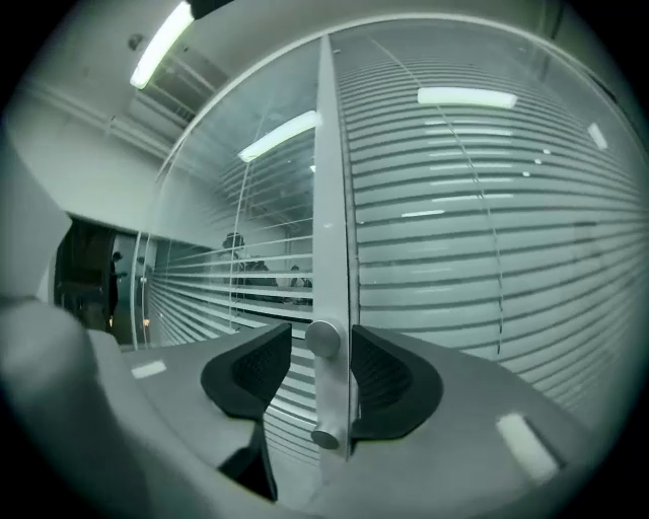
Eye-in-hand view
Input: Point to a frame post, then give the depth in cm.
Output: (330, 182), 16.0 centimeters
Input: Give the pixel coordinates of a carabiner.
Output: Carabiner not found.
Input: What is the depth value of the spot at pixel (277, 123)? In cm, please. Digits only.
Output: 27.5
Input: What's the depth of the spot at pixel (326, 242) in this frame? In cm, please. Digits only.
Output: 15.0
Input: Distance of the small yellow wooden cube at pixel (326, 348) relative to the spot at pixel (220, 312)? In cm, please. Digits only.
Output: Not in view.
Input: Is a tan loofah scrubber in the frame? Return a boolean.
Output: False
